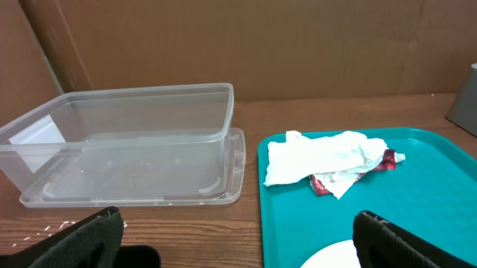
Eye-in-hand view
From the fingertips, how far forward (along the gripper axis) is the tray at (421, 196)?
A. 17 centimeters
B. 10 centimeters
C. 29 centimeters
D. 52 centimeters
A.
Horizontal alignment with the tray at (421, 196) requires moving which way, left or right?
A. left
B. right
B.
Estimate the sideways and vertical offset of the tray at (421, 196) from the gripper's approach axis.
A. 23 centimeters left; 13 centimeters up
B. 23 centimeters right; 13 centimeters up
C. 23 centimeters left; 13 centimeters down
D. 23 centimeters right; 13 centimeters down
D.
